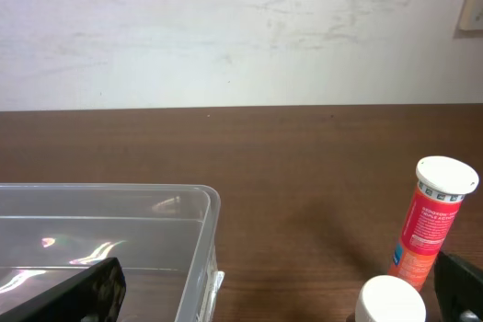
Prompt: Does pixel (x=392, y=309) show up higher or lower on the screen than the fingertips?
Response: lower

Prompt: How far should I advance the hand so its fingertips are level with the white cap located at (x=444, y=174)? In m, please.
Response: roughly 0.086 metres

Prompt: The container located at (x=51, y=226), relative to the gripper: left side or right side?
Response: left

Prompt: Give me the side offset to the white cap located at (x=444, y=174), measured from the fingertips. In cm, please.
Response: right 10.4 centimetres

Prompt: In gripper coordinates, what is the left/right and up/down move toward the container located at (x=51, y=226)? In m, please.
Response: left 0.182 metres, down 0.080 metres

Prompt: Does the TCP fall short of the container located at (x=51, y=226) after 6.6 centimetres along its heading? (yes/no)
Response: yes

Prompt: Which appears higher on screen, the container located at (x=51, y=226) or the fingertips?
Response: the container located at (x=51, y=226)

